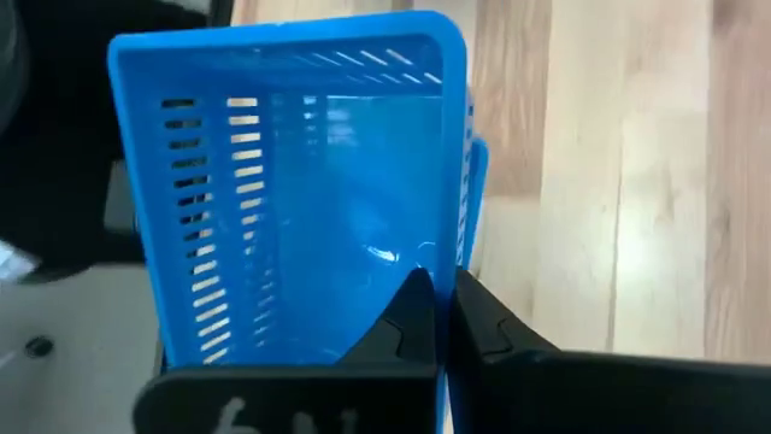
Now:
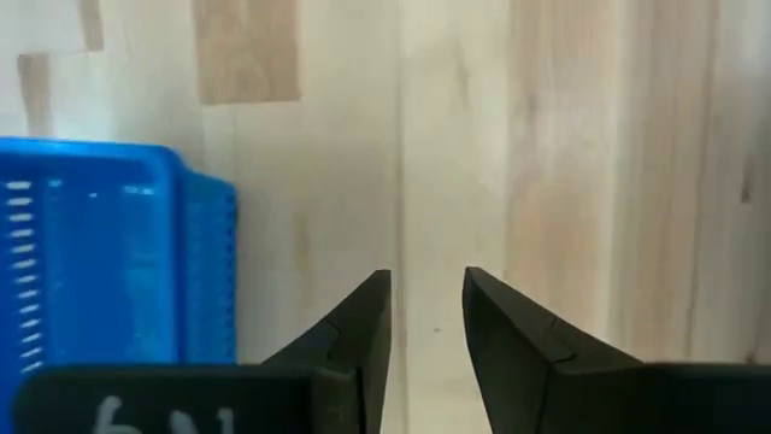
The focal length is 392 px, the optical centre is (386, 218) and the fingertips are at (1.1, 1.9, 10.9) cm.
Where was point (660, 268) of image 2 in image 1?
out of view
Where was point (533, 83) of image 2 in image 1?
[729, 202]
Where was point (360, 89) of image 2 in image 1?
[584, 199]
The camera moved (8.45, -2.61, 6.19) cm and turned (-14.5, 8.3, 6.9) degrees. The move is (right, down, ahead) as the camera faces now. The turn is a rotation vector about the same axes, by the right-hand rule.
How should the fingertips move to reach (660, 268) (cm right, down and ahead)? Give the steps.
Match in image 1: out of view, so can't triangulate
Depth: about 15.6 cm
Right of the camera: about 11.1 cm
Down from the camera: about 2.0 cm
Offset = (right, down, depth) - fingertips = (11.1, 2.0, 15.6) - (1.1, 1.9, 10.9) = (10.0, 0.1, 4.7) cm
Is that point where the fingertips would close? no
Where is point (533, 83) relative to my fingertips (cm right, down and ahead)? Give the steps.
Match in image 1: (729, 202)
Lens distortion: small
With the camera's turn undone = (729, 202) rotated by (14.5, -8.3, -6.9) degrees = (644, 70)
Disparity in x = 644 - 533 = 111 px
Pixels from centre = 644 - 386 = 258 px
Depth = (focal length * move right - pixels from centre * move ahead) / disparity = (392 * 8.45 - 258 * 6.19) / 111 = (3312.4 - 1597.02) / 111 = 1715.38 / 111 = 15.5 cm
Right of the camera = (x - centre x) * depth / focal length = (533 - 386) * 15.5 / 392 = 5.8 cm
Down from the camera = (y - centre y) * depth / focal length = (83 - 218) * 15.5 / 392 = -5.3 cm
Offset = (right, down, depth) - fingertips = (5.8, -5.3, 15.5) - (1.1, 1.9, 10.9) = (4.7, -7.2, 4.6) cm
Is that point where the fingertips would close? no
